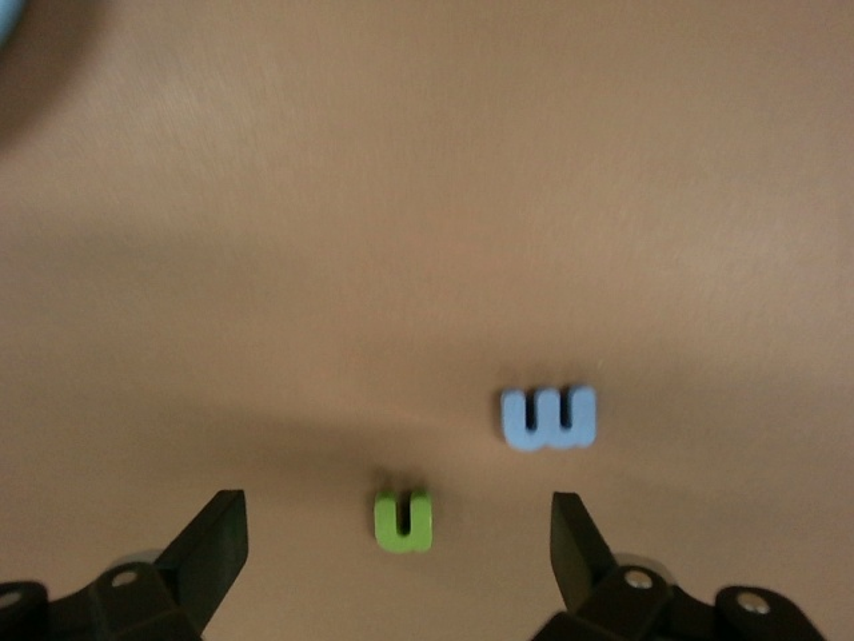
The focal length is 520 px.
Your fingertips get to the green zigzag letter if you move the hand 0.4 centimeters left, 2.8 centimeters down and 4.1 centimeters forward.
